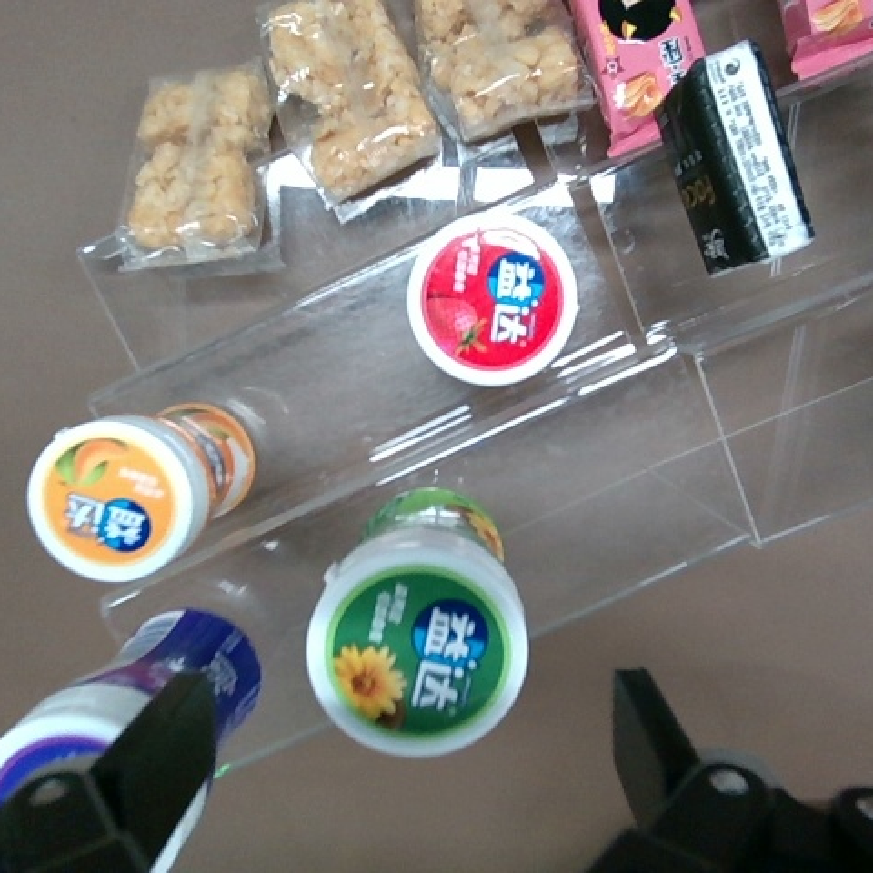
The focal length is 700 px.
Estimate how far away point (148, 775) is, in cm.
11.1
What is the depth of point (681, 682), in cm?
41.7
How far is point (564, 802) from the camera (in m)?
0.42
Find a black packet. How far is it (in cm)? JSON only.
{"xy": [719, 119], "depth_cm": 24.4}
